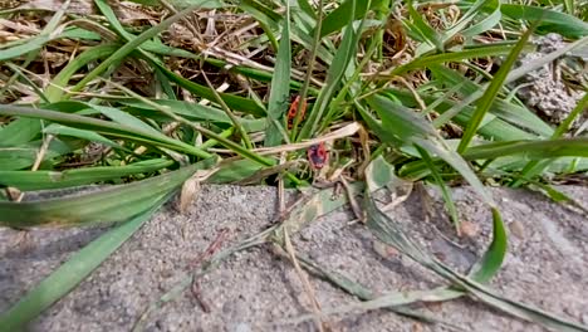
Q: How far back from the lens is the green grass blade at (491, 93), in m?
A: 0.487 metres
